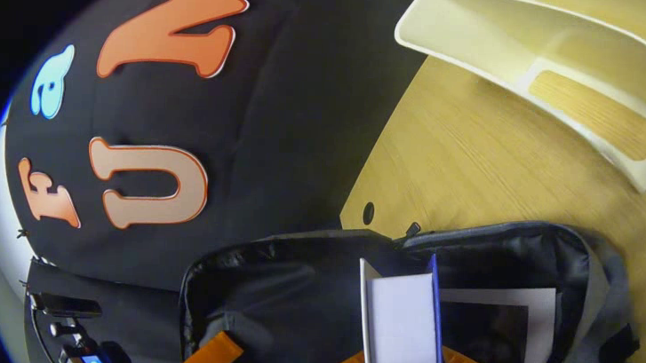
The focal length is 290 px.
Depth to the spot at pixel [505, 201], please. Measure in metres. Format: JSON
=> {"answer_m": 0.277}
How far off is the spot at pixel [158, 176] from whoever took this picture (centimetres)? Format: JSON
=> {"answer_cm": 57.8}
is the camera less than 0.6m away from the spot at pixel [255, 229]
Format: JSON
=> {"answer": false}
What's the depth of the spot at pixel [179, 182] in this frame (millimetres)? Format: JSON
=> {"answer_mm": 605}
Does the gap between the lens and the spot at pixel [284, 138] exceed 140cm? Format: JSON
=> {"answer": false}
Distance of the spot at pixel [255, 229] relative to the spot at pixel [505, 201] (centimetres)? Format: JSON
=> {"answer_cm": 62.7}
